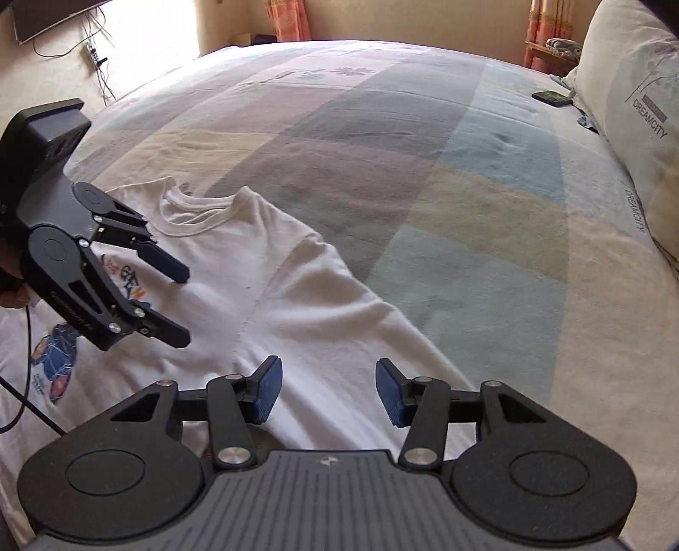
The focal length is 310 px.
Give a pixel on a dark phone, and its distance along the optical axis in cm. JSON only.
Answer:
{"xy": [552, 98], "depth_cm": 54.1}

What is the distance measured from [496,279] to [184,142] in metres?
0.530

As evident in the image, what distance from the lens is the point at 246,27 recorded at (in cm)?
194.2

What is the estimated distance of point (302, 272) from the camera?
25.9 cm

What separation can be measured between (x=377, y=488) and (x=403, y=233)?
0.258m

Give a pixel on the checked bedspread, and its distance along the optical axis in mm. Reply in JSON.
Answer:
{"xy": [425, 170], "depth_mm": 339}

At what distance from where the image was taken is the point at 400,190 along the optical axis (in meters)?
0.320

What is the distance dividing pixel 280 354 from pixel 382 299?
0.292 ft

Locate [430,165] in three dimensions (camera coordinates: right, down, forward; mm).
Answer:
(122, -151, 344)

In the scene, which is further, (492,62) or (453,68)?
(492,62)

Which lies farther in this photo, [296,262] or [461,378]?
[296,262]

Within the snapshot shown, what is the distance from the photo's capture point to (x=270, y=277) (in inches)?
10.24

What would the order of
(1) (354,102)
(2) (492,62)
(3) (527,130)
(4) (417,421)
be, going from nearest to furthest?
(4) (417,421) < (3) (527,130) < (1) (354,102) < (2) (492,62)

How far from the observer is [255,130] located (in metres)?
0.456

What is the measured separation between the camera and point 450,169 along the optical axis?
33.7 centimetres

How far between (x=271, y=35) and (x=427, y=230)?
2.653 metres

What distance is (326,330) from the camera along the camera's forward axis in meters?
0.226

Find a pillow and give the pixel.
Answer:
(637, 106)

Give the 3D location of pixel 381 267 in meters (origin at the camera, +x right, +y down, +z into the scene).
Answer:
(0.045, -0.020, 0.264)

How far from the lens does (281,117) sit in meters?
0.481
